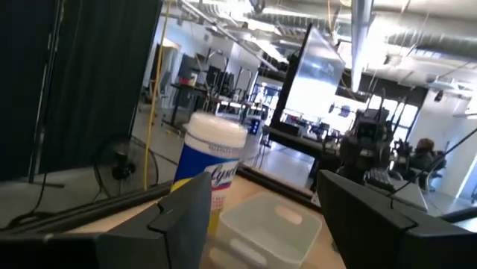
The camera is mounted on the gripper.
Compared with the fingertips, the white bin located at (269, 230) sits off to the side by 51 millimeters to the right.
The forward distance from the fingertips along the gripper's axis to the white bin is 320 millimeters.
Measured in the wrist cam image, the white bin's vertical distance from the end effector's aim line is 308 millimeters down.
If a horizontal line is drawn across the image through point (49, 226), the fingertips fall above it.
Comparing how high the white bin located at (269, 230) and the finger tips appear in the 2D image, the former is lower.
